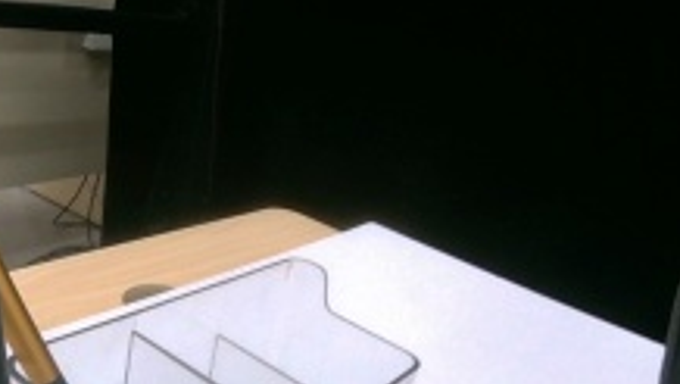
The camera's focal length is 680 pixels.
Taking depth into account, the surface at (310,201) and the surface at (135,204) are 39 cm apart.
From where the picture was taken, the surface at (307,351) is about 26 cm away.
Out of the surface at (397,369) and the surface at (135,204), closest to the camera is the surface at (397,369).
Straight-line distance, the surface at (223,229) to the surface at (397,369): 38 cm.
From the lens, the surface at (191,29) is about 140 cm away.
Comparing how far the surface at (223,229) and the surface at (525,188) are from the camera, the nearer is the surface at (223,229).
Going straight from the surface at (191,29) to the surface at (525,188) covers 72 cm.
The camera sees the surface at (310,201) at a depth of 146 cm.
